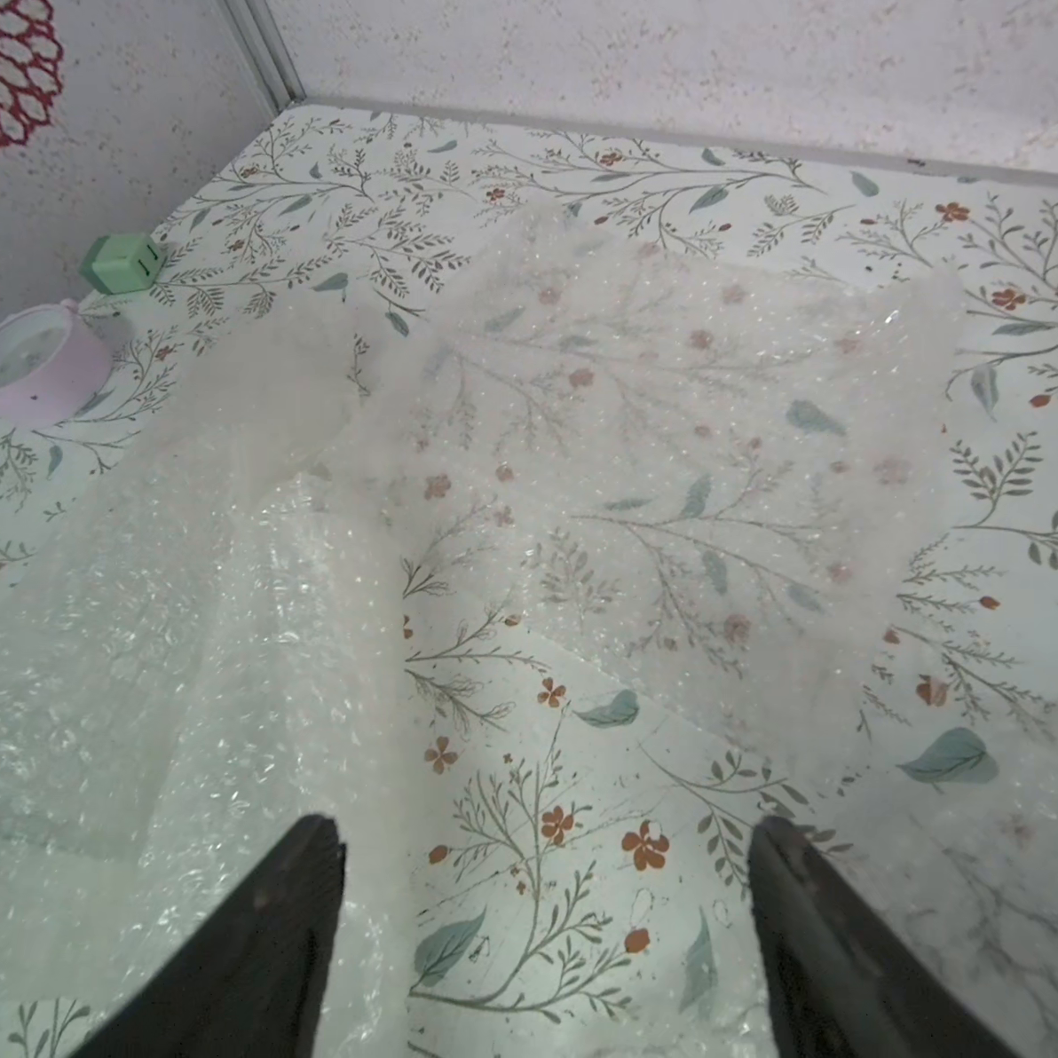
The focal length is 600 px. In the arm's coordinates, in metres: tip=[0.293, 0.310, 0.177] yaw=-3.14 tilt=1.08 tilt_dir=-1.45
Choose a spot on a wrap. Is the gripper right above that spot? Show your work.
Wrap: at (312, 775)
Spot straight below the gripper: (637, 912)
Offset right in the image ~ -0.099 m
Offset up in the image ~ 0.033 m
Image right, in the arm's axes = (cos(yaw), sin(yaw)) = (cos(-3.14), sin(-3.14)) = (-1.000, -0.002)
Image up, in the arm's axes = (-sin(yaw), cos(yaw)) = (0.002, -1.000)
Move = offset right * image right + offset up * image up = -0.099 * (-1.000, -0.002) + 0.033 * (0.002, -1.000) = (0.099, -0.033) m
New position = tip + move = (0.293, 0.310) + (0.099, -0.033) = (0.392, 0.277) m
Length of the move = sqrt(0.099**2 + (-0.033)**2) = 0.104 m
Lined up (within 0.02 m)? 0.104 >= 0.02, so no
